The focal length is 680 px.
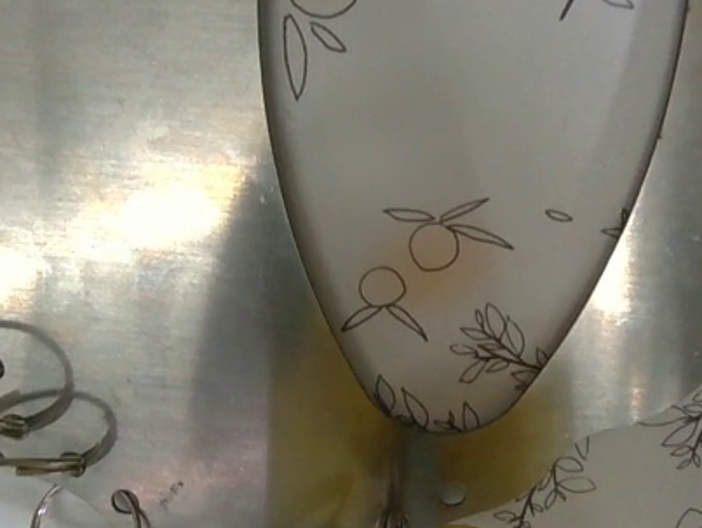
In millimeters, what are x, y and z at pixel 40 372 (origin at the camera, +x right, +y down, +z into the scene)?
(-46, 16, 103)

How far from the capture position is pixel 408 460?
0.098 metres

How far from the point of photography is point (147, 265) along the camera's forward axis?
0.097m

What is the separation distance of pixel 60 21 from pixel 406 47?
1.78 inches

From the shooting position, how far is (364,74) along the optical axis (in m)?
0.088

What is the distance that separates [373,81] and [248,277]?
1.23 inches

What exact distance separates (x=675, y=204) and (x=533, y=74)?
0.025m

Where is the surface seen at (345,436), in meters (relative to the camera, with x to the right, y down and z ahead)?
(-0.001, 0.025, 0.099)

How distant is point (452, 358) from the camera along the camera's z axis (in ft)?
0.310

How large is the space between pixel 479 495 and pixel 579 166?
0.049 metres

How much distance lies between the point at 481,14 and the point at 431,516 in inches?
2.76

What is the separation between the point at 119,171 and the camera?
0.312 feet

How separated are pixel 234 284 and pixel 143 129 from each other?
24mm

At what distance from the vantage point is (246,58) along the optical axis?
9.0cm

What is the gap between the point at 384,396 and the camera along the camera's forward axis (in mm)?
97

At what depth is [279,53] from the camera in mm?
89

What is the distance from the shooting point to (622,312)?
9.0 cm

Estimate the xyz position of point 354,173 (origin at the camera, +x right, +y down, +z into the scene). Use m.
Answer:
(0.001, -0.012, 0.091)
